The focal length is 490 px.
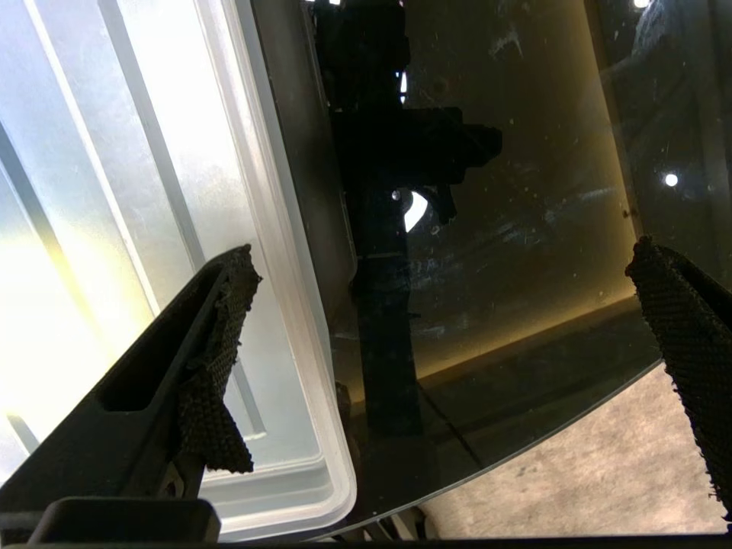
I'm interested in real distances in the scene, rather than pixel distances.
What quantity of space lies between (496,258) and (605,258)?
1.82 inches

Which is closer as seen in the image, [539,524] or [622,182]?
[622,182]

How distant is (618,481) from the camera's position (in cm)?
82.8

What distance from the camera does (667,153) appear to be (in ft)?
0.579

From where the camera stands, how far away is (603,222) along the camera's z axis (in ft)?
0.625

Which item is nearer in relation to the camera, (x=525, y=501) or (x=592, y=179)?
(x=592, y=179)

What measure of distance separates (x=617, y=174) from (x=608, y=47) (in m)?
0.046

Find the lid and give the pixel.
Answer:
[100,229]

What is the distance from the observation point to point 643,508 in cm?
86.0

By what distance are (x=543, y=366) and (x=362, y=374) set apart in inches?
3.30

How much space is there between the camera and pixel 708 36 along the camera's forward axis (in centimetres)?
15.7

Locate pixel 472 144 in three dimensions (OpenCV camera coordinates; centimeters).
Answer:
(3.8, -4.7, 17.6)

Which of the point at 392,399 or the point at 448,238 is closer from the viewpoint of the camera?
the point at 448,238

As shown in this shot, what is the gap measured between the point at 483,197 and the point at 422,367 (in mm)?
83

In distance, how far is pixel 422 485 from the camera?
262 millimetres

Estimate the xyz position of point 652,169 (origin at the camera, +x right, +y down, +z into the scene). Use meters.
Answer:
(0.108, -0.040, 0.180)

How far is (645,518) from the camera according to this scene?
90.4 centimetres

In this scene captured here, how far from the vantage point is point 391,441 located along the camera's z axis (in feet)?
0.802
